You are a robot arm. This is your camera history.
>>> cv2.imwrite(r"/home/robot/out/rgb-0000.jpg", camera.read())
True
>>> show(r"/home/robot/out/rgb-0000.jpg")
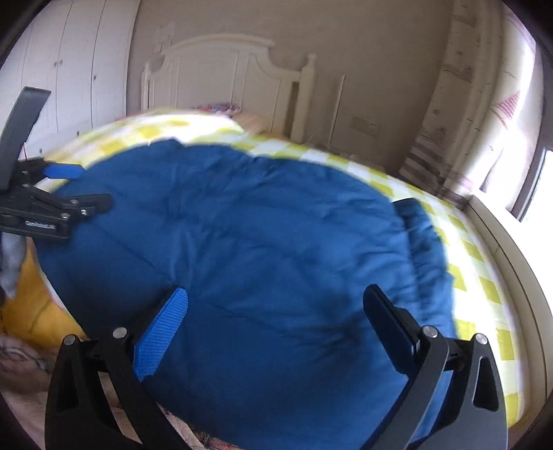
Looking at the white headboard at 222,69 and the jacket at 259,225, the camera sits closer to the jacket.
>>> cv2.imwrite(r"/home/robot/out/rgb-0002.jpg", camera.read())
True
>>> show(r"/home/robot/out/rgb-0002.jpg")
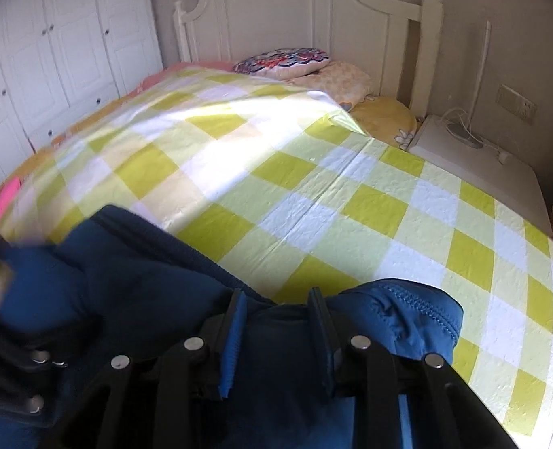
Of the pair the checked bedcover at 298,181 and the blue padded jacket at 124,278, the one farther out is the checked bedcover.
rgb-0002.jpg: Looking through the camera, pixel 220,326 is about 0.085 m away.
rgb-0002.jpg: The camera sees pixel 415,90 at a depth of 0.720 m.
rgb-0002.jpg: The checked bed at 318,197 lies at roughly 0.238 m from the camera.
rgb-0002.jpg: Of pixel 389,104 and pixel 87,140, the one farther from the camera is pixel 389,104.
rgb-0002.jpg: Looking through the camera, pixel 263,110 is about 0.305 m away.
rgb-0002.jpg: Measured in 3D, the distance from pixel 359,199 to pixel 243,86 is 0.249 m.
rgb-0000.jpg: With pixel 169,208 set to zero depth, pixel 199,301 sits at -0.056 m.
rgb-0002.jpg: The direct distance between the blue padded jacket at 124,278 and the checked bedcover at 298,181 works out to 0.188 m.
